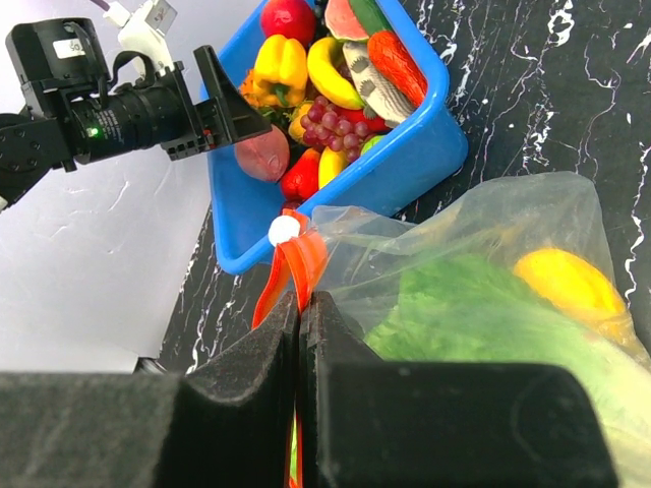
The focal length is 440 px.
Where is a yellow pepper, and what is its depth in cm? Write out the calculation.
Pixel: (280, 63)
Edge pixels: (280, 35), (280, 106)
Size in the image = 106 - 35 = 71 px
Real size ~ 8.9 cm
Distance from the camera = focal length * real size / size in the image = 440 * 8.9 / 71 = 55.2 cm
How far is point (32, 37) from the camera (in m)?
0.359
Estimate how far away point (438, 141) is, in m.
0.411
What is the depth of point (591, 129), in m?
0.389
